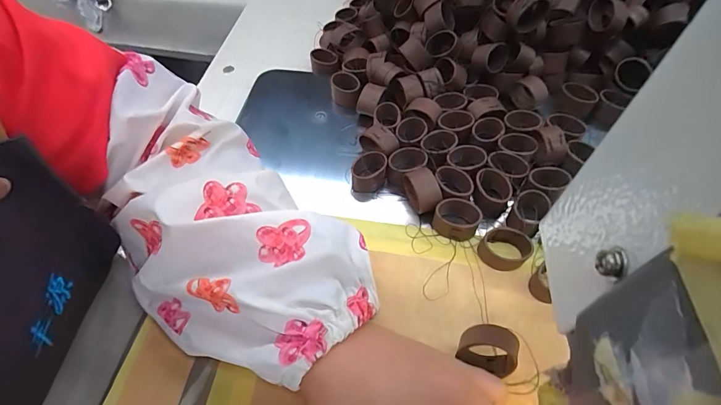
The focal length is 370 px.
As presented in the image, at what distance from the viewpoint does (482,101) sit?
0.323 m

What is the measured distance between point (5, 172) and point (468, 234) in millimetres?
246

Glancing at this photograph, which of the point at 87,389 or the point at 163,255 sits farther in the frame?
the point at 87,389

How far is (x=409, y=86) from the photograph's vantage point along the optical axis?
338 mm

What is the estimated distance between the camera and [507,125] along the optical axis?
315 mm

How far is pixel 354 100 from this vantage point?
0.348 metres

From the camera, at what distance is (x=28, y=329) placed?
164mm

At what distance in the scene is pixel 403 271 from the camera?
0.842 ft

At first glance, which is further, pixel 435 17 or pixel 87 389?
pixel 435 17

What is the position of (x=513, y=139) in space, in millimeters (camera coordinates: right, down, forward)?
(125, -51, 305)

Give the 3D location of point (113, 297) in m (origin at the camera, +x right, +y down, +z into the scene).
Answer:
(-0.169, 0.065, 0.255)

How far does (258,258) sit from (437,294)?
0.118 metres

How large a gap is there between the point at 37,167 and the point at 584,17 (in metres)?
0.428

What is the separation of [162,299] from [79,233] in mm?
56

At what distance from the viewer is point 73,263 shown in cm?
19.2

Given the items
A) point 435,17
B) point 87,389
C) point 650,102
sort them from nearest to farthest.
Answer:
point 650,102 < point 87,389 < point 435,17

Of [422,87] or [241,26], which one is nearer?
[422,87]

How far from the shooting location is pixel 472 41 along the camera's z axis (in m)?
0.347

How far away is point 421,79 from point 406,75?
0.016 meters

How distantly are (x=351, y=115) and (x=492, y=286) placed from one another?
19.4 centimetres

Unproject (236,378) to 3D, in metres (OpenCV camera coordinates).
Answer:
(-0.070, 0.100, 0.212)

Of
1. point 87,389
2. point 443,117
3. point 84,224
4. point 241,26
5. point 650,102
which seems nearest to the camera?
point 650,102

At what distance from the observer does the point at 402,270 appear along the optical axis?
0.257 m
